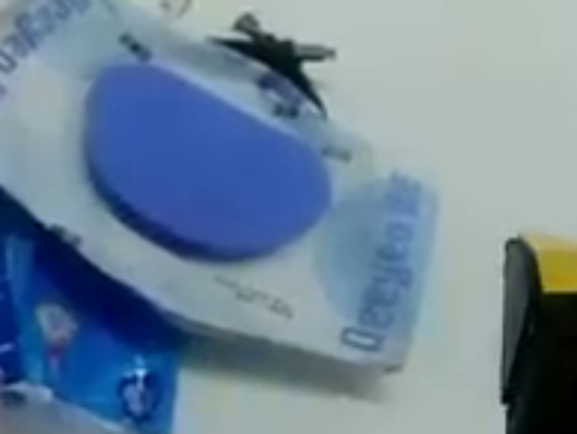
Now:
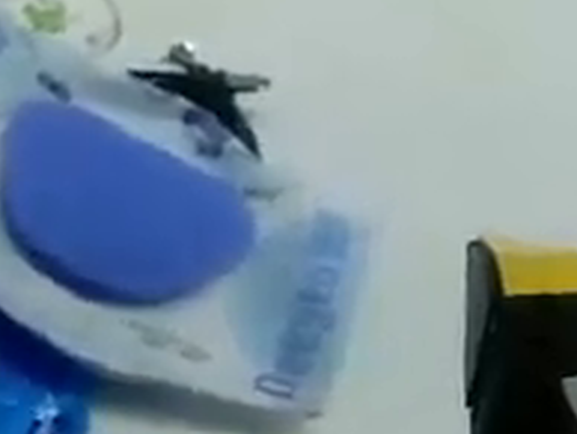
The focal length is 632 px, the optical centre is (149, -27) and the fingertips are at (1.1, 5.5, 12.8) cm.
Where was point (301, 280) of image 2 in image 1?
[379, 237]
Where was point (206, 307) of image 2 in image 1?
[289, 264]
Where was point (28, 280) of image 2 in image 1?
[118, 236]
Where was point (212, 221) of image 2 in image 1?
[292, 180]
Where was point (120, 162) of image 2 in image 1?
[202, 121]
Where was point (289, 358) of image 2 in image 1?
[371, 312]
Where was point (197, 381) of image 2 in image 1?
[284, 335]
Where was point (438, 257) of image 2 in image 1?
[491, 230]
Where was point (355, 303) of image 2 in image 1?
[427, 262]
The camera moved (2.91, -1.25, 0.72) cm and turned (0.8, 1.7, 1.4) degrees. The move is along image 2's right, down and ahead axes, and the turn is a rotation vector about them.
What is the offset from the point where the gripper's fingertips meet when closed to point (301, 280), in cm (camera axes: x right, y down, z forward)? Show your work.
Same point in image 1: (379, 237)
Lens distortion: too large to triangulate
Depth by eye ≈ 22.1 cm
Right of the camera ≈ 6.0 cm
Down from the camera ≈ 12.0 cm
From the fingertips = (right, down, depth) - fingertips = (6.0, 12.0, 22.1) - (1.1, 5.5, 12.8) = (4.9, 6.5, 9.3) cm
Would closing now pinch that exact spot? no
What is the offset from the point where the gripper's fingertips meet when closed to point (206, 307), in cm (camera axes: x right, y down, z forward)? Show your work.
Same point in image 1: (289, 264)
Lens distortion: too large to triangulate
Depth by eye ≈ 21.6 cm
Right of the camera ≈ 2.2 cm
Down from the camera ≈ 12.7 cm
From the fingertips = (right, down, depth) - fingertips = (2.2, 12.7, 21.6) - (1.1, 5.5, 12.8) = (1.1, 7.2, 8.8) cm
Would closing now pinch that exact spot? no
